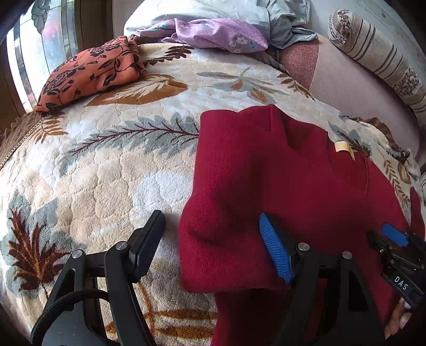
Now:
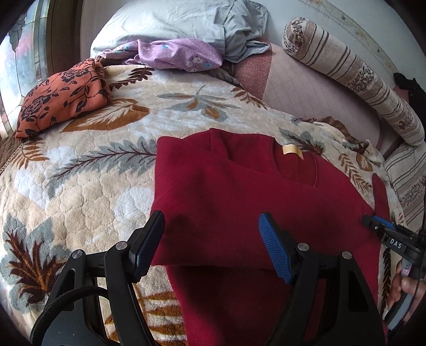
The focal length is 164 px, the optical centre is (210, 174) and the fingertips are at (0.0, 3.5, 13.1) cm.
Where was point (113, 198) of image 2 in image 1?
[133, 182]
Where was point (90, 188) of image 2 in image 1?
[107, 168]
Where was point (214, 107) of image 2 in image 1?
[260, 90]
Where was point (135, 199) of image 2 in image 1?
[161, 186]
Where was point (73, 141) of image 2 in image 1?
[97, 115]
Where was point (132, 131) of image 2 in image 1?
[166, 106]
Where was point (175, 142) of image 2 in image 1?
[226, 116]
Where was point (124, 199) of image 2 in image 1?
[147, 185]
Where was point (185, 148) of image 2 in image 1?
[240, 124]
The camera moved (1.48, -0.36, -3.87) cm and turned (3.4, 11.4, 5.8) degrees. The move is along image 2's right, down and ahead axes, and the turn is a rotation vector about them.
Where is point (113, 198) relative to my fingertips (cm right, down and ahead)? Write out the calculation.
In image 1: (133, 182)
Lens distortion: too large to triangulate
Depth by eye ≈ 15.5 cm
Right of the camera ≈ -10.6 cm
Down from the camera ≈ 2.6 cm
From the fingertips = (right, down, depth) - fingertips = (-10.6, 2.6, 15.5) - (0.0, 3.5, 13.1) = (-10.6, -0.9, 2.4) cm
Between the fingers? no
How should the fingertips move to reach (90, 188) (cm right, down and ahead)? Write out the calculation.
In image 1: (107, 168)
Lens distortion: too large to triangulate
Depth by eye ≈ 15.2 cm
Right of the camera ≈ -13.8 cm
Down from the camera ≈ 1.7 cm
From the fingertips = (right, down, depth) - fingertips = (-13.8, 1.7, 15.2) - (0.0, 3.5, 13.1) = (-13.8, -1.8, 2.1) cm
Between the fingers? no
